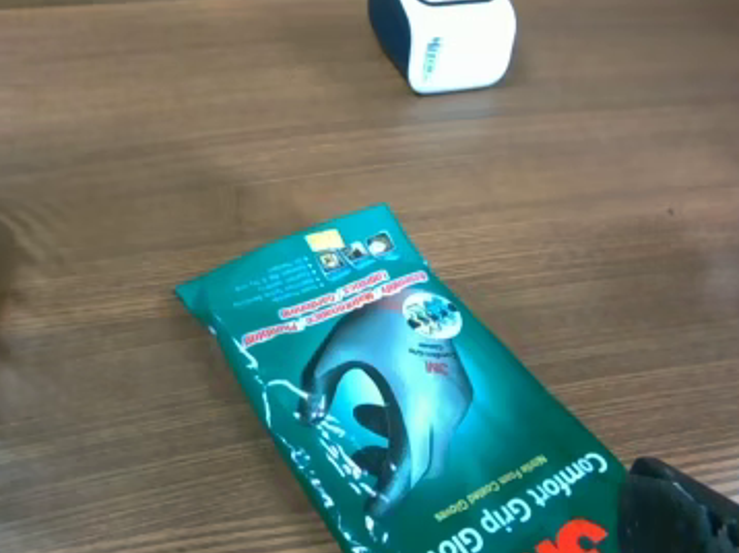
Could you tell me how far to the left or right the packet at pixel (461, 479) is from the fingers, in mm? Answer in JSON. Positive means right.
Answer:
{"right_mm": 80}
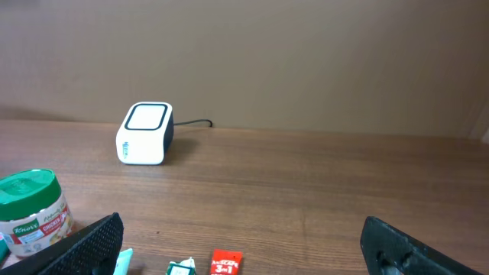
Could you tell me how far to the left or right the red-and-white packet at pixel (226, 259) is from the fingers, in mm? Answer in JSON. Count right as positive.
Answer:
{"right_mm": -19}
